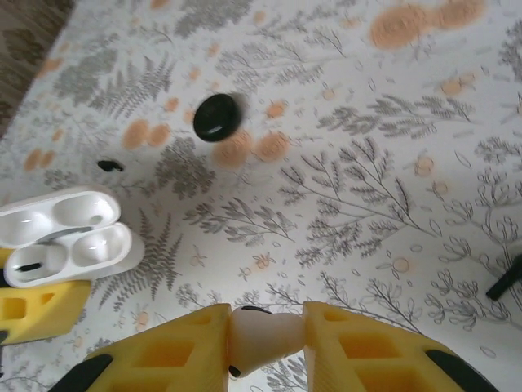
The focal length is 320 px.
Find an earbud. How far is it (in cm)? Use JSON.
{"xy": [263, 338], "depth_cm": 8.2}
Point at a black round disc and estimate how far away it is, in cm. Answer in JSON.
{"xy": [218, 116], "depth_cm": 29.0}
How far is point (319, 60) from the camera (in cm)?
28.5
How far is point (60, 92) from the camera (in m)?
0.511
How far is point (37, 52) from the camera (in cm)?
65.4
